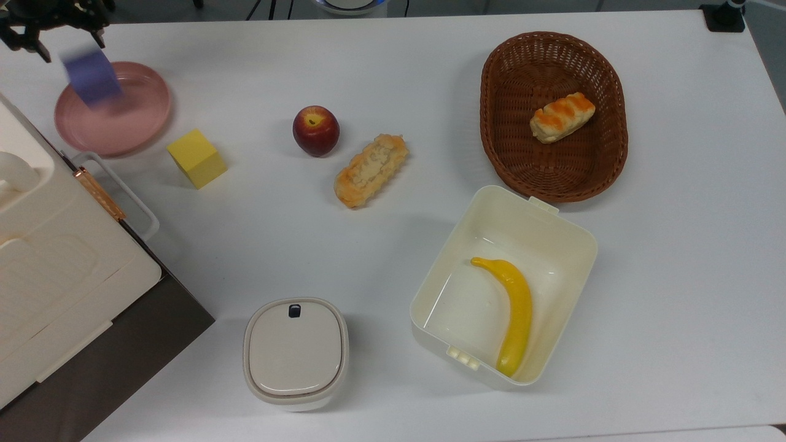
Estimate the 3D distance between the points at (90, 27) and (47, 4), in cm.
8.5
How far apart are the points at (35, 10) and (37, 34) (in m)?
0.070
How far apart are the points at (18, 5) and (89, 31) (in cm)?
11.3
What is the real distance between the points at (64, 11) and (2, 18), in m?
0.077
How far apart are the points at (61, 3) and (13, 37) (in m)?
0.093
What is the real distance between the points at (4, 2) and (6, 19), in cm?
6.0
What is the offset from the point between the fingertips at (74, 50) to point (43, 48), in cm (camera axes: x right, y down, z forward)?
-3.4, 0.4, -2.2
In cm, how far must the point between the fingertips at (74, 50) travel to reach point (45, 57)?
4.3
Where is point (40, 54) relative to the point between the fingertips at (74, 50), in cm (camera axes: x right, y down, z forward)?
-3.3, 1.6, -3.1
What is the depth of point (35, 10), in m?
0.716
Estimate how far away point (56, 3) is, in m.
0.730
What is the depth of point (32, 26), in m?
0.757
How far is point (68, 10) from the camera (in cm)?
76.6
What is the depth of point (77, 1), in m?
0.765
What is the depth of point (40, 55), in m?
0.825
